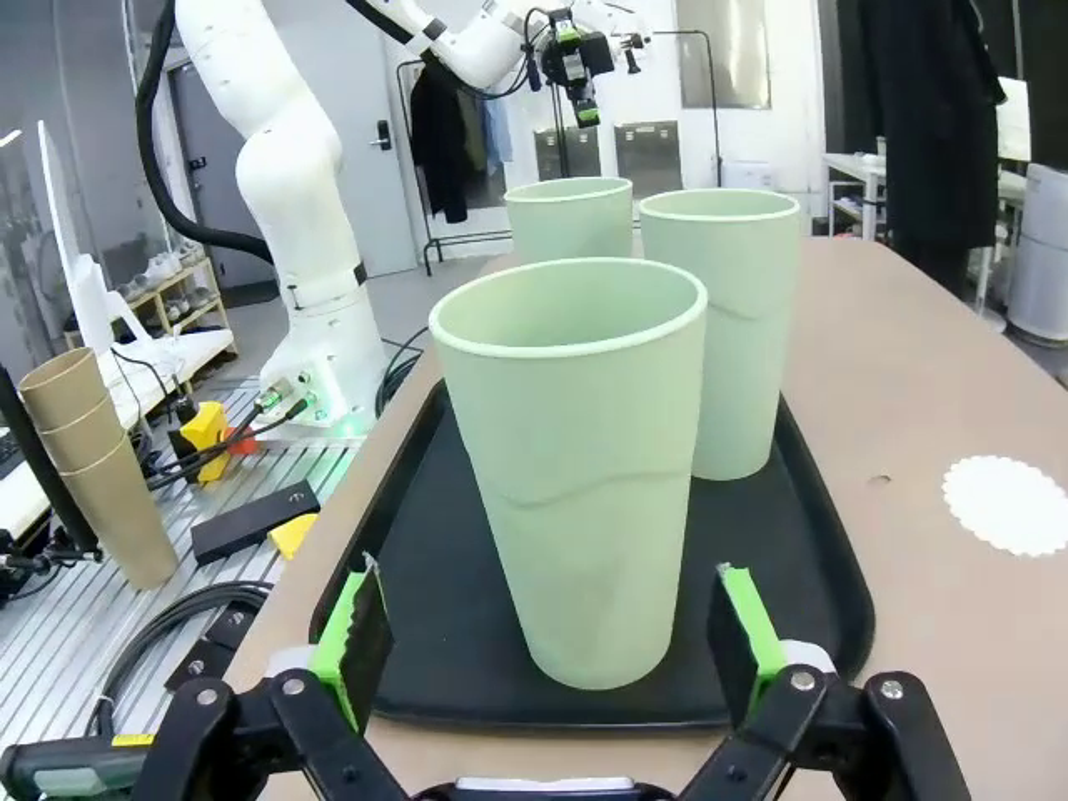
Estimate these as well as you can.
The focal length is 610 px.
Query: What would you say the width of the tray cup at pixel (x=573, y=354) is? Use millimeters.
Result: About 72 mm, judging by the image.
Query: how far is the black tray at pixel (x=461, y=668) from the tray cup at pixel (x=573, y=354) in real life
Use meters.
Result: Roughly 0.169 m in a straight line.
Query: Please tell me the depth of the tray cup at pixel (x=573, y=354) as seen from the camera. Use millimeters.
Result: I'd estimate 149 mm.
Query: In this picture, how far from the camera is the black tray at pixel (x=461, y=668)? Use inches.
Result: Around 9.9 in.
